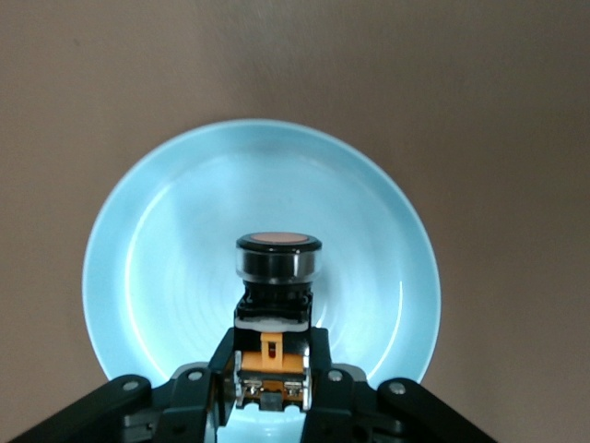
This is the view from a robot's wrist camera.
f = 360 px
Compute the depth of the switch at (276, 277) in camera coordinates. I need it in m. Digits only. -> 0.129
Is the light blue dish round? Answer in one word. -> Yes
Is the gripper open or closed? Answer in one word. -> Closed
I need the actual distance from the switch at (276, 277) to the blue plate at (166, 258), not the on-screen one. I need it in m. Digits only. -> 0.095
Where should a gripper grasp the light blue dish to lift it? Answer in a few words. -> By its raised rim
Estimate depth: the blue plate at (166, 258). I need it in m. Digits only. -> 0.198
